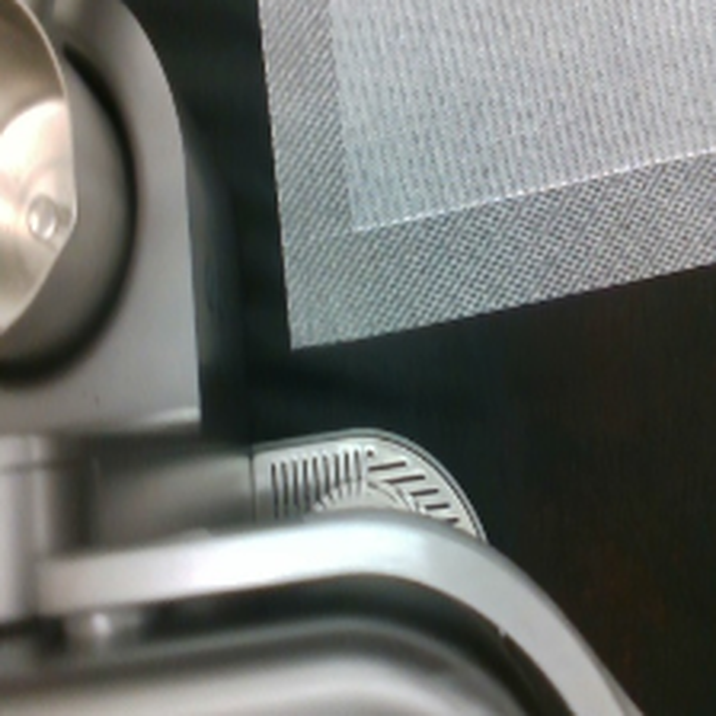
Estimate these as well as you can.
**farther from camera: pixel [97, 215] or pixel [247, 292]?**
pixel [247, 292]

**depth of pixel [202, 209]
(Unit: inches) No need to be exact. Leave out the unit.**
14

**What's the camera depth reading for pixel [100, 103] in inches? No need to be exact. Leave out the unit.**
12

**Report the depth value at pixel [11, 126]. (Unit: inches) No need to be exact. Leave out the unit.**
13

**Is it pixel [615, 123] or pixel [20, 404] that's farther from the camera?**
pixel [615, 123]

